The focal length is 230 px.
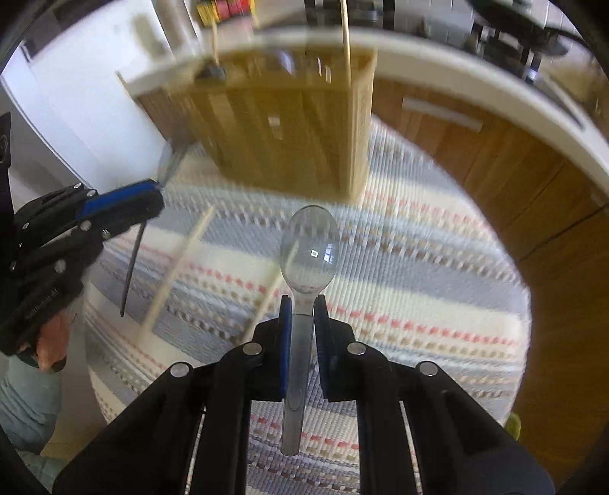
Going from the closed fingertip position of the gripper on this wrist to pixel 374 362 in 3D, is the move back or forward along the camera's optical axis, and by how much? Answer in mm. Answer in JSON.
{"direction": "back", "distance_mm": 59}

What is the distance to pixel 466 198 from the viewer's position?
0.727 feet

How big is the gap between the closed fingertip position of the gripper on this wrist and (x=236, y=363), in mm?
63

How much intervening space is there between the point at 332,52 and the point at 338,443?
33.9cm

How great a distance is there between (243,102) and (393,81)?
0.253m

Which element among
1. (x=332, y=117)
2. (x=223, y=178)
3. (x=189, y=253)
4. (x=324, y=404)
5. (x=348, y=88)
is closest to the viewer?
(x=348, y=88)

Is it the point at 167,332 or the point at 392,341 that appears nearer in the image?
the point at 392,341

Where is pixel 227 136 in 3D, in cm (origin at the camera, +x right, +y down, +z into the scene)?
(-7.6, -11.2, 20.6)

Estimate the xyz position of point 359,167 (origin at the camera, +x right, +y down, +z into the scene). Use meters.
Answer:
(0.053, -0.075, 0.207)

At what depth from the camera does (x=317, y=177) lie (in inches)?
8.78

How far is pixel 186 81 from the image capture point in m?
0.156

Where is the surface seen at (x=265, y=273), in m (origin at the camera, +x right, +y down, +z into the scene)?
(-0.037, 0.025, 0.226)

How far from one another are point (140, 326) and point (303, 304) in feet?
0.743

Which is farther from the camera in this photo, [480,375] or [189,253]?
[189,253]

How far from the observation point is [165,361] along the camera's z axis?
20.0 centimetres

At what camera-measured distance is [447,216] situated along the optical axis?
0.218m

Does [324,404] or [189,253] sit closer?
[324,404]

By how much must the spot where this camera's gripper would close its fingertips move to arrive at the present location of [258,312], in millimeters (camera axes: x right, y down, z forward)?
(-43, 24, 83)

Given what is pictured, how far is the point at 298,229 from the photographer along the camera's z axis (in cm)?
13.6

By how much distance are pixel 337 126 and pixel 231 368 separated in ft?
0.531

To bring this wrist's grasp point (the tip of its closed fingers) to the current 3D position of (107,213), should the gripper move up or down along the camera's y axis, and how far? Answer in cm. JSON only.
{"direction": "up", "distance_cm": 5.4}

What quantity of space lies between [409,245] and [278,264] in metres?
0.131

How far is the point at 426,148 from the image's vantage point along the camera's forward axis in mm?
366

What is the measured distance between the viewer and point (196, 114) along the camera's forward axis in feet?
0.613

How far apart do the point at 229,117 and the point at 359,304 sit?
0.203 meters

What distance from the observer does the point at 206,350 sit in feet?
0.661

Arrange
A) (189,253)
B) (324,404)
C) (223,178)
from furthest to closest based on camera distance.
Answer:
(223,178)
(189,253)
(324,404)
